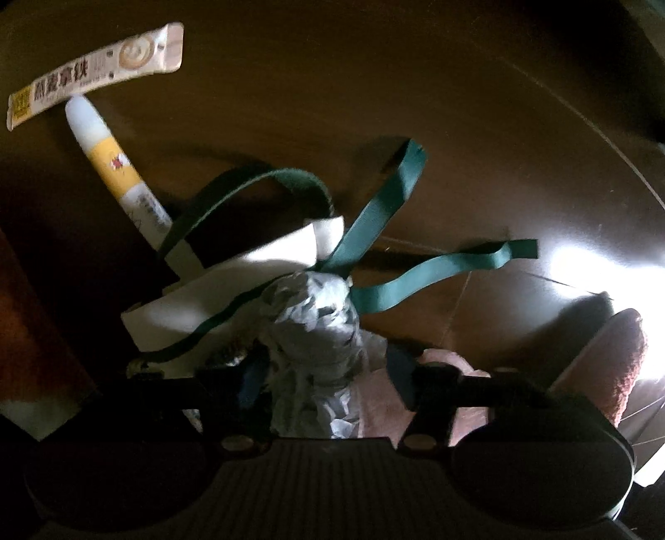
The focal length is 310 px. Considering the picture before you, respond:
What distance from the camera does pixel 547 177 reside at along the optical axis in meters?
0.163

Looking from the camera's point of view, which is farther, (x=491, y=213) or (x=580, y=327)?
(x=580, y=327)

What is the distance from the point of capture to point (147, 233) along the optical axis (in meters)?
0.141

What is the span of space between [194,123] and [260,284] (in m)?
0.085

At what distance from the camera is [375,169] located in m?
0.150

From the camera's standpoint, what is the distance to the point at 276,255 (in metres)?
0.138

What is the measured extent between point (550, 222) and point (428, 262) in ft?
0.340

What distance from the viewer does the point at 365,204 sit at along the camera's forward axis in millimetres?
158

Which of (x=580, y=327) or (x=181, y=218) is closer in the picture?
(x=181, y=218)

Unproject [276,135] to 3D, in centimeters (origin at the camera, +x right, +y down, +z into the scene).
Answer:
(-2.5, -6.7, 13.7)

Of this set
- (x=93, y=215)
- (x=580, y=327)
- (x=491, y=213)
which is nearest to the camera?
(x=93, y=215)

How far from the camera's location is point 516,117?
0.143 metres

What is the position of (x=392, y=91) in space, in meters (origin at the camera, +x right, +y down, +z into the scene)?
(0.032, -0.092, 0.133)

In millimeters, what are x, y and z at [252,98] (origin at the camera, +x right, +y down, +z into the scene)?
(-36, -84, 126)

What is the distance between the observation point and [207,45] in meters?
0.110

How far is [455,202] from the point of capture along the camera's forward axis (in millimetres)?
163

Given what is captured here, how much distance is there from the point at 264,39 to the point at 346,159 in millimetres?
74

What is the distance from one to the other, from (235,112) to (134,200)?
67 millimetres

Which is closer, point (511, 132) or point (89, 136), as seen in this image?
point (89, 136)

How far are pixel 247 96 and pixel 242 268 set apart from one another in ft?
0.266

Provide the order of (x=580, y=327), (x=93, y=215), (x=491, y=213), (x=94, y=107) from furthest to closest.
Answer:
(x=580, y=327) → (x=491, y=213) → (x=93, y=215) → (x=94, y=107)

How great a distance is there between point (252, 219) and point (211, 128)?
5.1cm

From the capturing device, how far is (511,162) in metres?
0.156
